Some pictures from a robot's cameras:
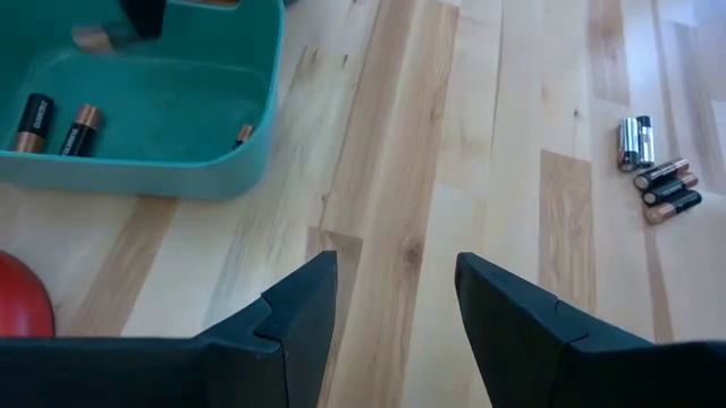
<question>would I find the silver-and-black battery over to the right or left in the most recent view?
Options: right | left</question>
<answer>right</answer>
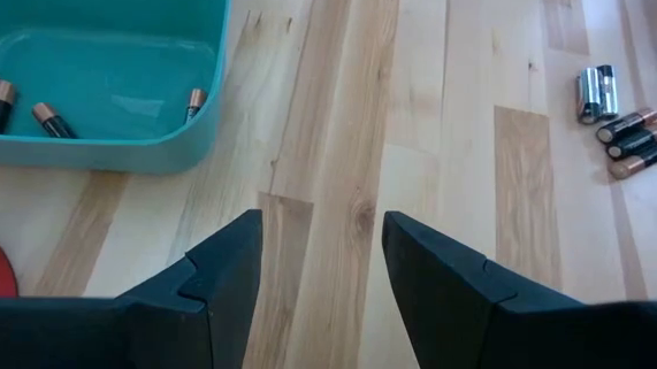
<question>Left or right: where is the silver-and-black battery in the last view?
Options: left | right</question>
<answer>right</answer>
